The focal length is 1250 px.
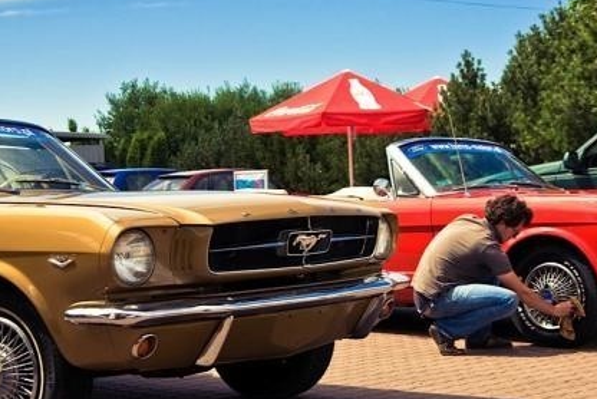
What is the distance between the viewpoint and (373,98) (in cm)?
1751

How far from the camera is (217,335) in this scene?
5.52 metres

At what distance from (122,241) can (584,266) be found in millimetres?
4660

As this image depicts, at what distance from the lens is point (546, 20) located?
26.9 meters

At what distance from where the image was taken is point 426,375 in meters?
8.11

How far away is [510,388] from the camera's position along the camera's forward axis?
745 centimetres

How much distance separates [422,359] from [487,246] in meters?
0.94

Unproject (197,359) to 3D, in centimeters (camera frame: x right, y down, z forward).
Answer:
(-45, 71, 556)

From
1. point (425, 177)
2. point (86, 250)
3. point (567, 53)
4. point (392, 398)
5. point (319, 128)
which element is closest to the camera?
point (86, 250)

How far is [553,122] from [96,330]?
56.6ft

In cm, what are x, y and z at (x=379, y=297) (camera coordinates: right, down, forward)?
(41, 50, 638)

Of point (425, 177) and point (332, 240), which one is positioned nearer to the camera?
point (332, 240)

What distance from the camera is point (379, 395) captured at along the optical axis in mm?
7326

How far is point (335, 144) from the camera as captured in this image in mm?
31427

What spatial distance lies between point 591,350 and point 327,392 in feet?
8.08

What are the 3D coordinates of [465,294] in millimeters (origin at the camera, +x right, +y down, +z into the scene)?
(1187, 678, 8866)

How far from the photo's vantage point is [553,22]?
26674 mm

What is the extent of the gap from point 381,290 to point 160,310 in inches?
55.3

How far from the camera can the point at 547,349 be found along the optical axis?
9.12 metres

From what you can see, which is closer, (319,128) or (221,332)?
(221,332)

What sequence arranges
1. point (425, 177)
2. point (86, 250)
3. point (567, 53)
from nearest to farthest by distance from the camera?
point (86, 250) → point (425, 177) → point (567, 53)

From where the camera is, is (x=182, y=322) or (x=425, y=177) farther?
(x=425, y=177)

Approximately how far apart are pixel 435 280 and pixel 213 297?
12.4ft
